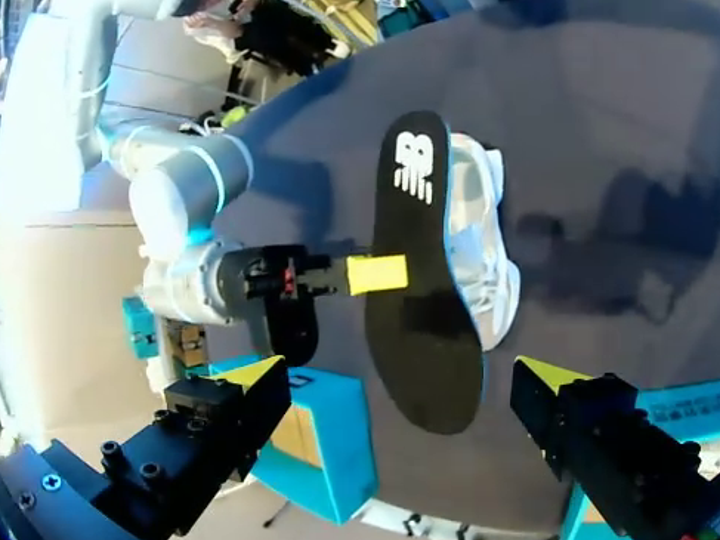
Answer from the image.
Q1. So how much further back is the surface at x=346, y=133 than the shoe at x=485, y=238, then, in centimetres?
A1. 23 cm farther.

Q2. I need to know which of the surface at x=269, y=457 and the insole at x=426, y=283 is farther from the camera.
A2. The surface at x=269, y=457 is further away.

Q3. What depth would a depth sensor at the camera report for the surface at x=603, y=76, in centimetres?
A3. It's 28 cm away.

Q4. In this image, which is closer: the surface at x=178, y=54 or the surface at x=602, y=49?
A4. The surface at x=602, y=49 is in front.

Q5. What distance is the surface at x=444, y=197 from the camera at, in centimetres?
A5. The camera is 20 cm from the surface at x=444, y=197.

